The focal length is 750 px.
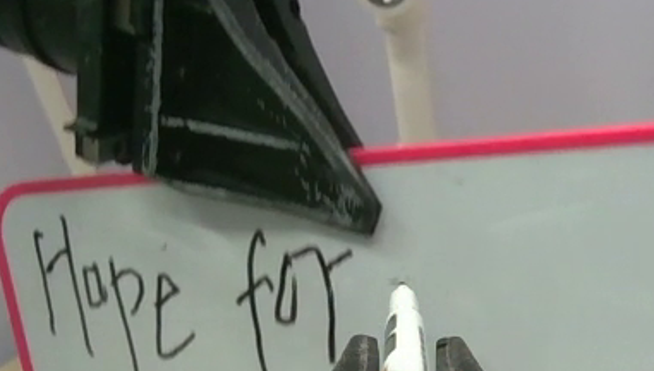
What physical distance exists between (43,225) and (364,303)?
151 millimetres

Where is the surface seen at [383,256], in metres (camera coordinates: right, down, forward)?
(0.021, 0.025, 0.264)

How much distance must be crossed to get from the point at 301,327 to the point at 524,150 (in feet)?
0.360

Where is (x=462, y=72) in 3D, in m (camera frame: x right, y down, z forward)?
(0.139, -0.113, 0.764)

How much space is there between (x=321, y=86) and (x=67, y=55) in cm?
9.1

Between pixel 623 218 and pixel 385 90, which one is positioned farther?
pixel 385 90

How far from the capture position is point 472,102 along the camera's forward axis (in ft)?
2.520

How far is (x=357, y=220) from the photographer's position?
257mm

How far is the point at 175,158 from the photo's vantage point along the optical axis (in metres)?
0.274

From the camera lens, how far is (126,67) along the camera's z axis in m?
0.268

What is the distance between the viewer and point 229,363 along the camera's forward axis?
0.992 feet

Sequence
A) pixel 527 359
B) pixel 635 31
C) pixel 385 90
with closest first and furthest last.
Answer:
pixel 527 359 → pixel 635 31 → pixel 385 90

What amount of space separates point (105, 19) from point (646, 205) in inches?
7.10

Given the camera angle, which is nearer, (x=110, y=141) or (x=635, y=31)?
(x=110, y=141)

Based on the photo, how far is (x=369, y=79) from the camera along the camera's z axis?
34.73 inches

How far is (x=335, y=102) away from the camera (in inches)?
10.65

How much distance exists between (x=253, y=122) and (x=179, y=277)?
8.1cm

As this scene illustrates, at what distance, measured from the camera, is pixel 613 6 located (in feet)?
1.998

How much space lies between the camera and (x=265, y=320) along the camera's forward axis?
0.291 meters

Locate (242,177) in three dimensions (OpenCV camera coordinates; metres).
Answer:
(-0.029, -0.002, 0.271)

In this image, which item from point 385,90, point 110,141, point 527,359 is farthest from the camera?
point 385,90

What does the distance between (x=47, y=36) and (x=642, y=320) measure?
22.6 centimetres

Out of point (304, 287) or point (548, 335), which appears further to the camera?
point (304, 287)
